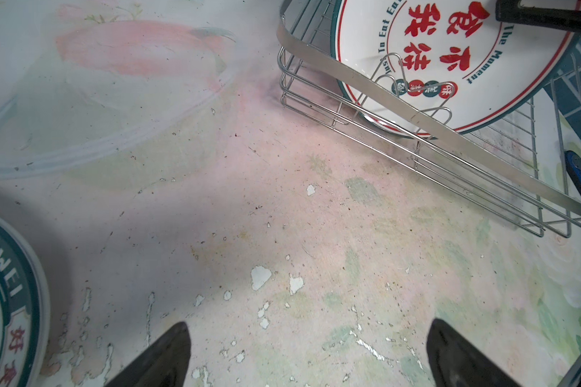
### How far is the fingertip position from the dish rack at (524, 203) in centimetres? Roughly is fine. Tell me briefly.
Something like 42 centimeters.

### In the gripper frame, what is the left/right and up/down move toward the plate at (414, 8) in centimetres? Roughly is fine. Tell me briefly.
Roughly 11 centimeters to the right and 13 centimeters up.

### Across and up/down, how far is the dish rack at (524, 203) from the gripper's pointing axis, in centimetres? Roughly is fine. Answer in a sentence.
The alignment correction needed for the dish rack at (524, 203) in the tool frame is 33 centimeters to the right and 9 centimeters down.

